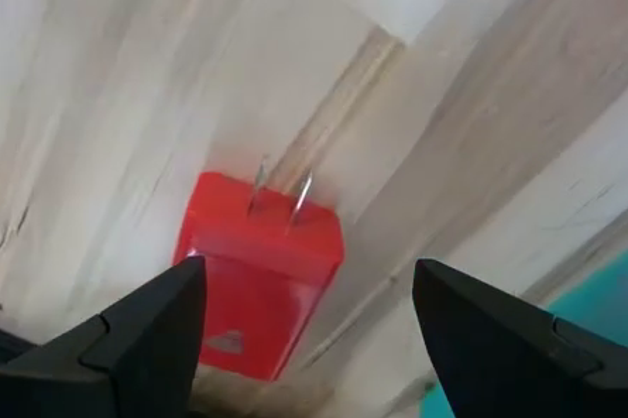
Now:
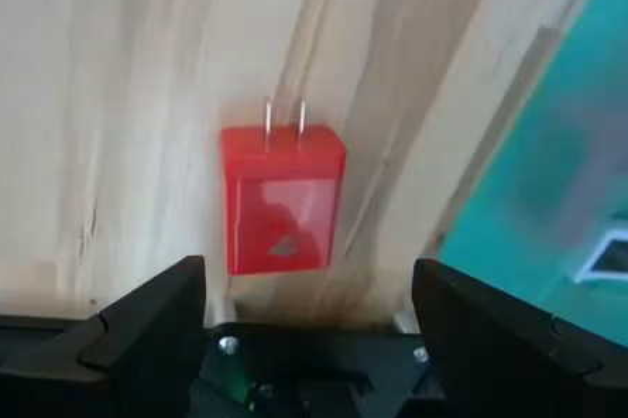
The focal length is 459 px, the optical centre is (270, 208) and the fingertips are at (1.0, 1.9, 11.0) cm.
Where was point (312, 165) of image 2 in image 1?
[296, 255]
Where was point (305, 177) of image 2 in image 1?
[282, 268]
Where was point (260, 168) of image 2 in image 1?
[230, 236]
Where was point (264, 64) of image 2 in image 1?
[281, 112]
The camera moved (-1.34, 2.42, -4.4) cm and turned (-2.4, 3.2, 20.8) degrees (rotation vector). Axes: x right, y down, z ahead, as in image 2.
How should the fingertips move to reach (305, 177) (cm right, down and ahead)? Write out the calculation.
Same point in image 1: (282, 268)
Lens distortion: small
With the camera's turn undone = (282, 268) rotated by (2.4, -3.2, -20.8) degrees = (274, 245)
Parallax in y = 245 - 177 = 68 px
Pixels from centre = 245 - 208 = 37 px
Depth = (focal length * move down - pixels from centre * move ahead) / parallax = (459 * 2.42 - 37 * (-4.4)) / 68 = (1110.78 - (-162.8)) / 68 = 1273.58 / 68 = 18.7 cm
Right of the camera = (x - centre x) * depth / focal length = (305 - 270) * 18.7 / 459 = 1.4 cm
Down from the camera = (y - centre y) * depth / focal length = (177 - 208) * 18.7 / 459 = -1.3 cm
From the fingertips = (right, down, depth) - fingertips = (1.4, -1.3, 18.7) - (1.0, 1.9, 11.0) = (0.4, -3.2, 7.7) cm
If I closed now, would that point be between the fingertips? no
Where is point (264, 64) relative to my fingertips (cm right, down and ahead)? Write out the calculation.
Same point in image 1: (281, 112)
Lens distortion: small
With the camera's turn undone = (281, 112) rotated by (2.4, -3.2, -20.8) degrees = (217, 99)
Parallax in x = 217 - 264 = -47 px
Pixels from centre = 217 - 270 = -53 px
Depth = (focal length * move right - pixels from centre * move ahead) / parallax = (459 * (-1.34) - (-53) * (-4.4)) / (-47) = (-615.06 - 233.2) / (-47) = -848.26 / (-47) = 18.0 cm
Right of the camera = (x - centre x) * depth / focal length = (264 - 270) * 18.0 / 459 = -0.2 cm
Down from the camera = (y - centre y) * depth / focal length = (64 - 208) * 18.0 / 459 = -5.6 cm
From the fingertips = (right, down, depth) - fingertips = (-0.2, -5.6, 18.0) - (1.0, 1.9, 11.0) = (-1.2, -7.5, 7.0) cm
If I closed now, would that point be between the fingertips? no
